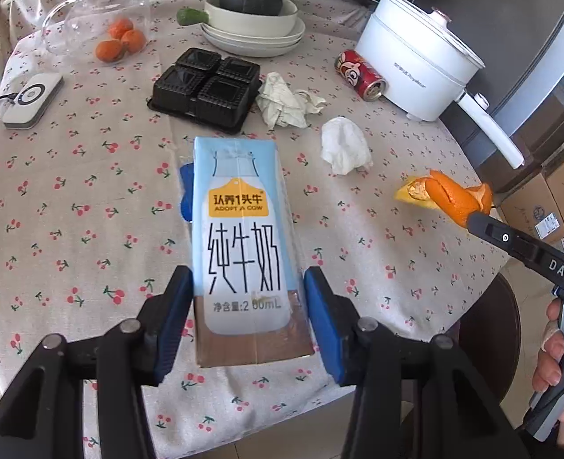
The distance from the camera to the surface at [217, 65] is 285 mm.
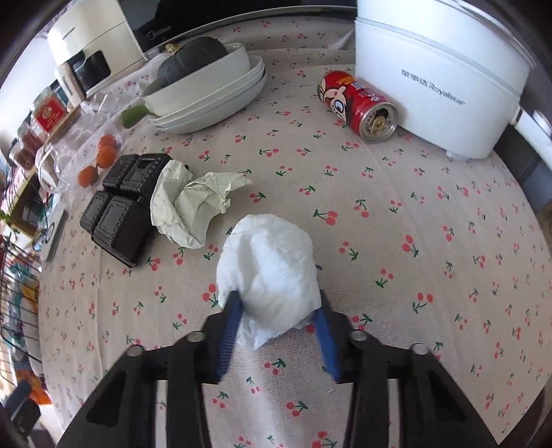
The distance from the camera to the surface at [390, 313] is 115 mm.
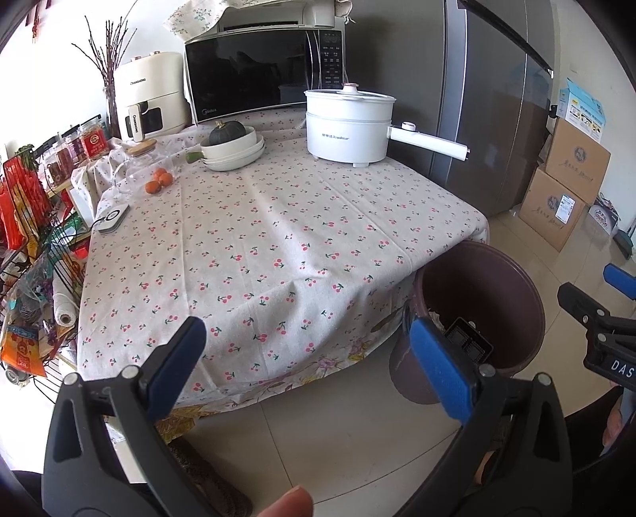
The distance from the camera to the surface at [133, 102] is 487 mm.
